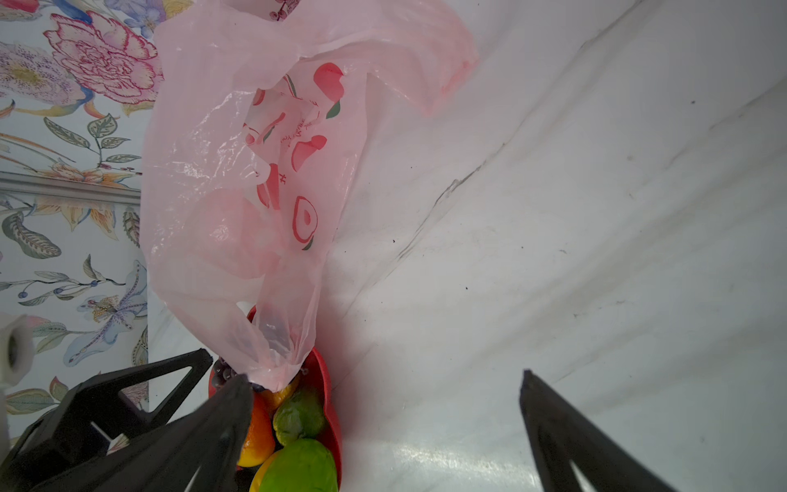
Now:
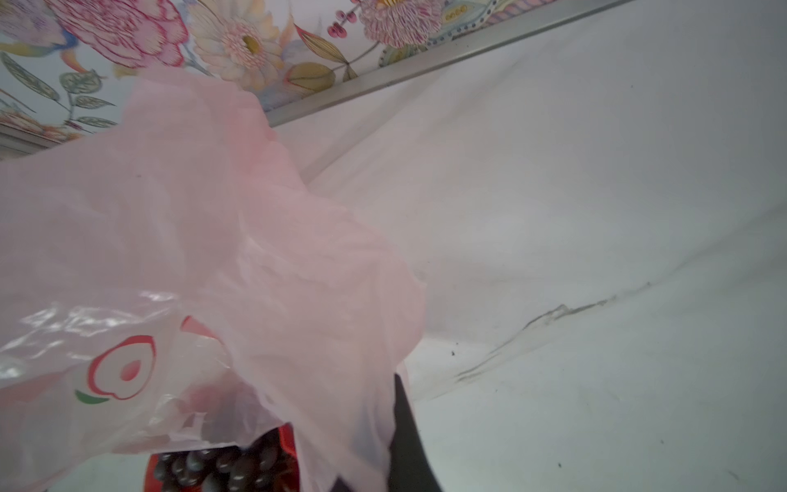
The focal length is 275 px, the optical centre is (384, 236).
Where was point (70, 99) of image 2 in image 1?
[97, 143]
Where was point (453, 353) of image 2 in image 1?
[393, 241]
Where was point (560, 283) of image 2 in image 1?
[451, 165]
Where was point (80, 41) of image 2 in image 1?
[95, 92]
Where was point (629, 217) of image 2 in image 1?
[487, 101]
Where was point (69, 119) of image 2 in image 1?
[100, 162]
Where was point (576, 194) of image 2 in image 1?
[453, 97]
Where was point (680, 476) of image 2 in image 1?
[533, 265]
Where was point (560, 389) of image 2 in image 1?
[461, 238]
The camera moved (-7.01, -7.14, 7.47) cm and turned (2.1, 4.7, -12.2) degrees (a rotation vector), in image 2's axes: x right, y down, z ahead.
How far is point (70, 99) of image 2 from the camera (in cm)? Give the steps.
Match in image 1: (97, 143)
Lens distortion: small, but non-square pixels can throw off triangulation
Depth by eye ≈ 42.2 cm
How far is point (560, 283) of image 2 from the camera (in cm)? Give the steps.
Match in image 1: (451, 165)
Lens distortion: small
Without the rotation = (451, 165) rotated by (-2.1, -4.7, 12.2) degrees = (439, 190)
Parallax in x = 439 − 560 = -121 px
Pixels from centre = 439 − 384 = 55 px
Depth = (focal length × move right − pixels from centre × move ahead) ÷ parallax = (275 × (-7.01) − 55 × 7.47) ÷ (-121) = (-1927.75 − 410.85) ÷ (-121) = -2338.6 ÷ (-121) = 19.3 cm
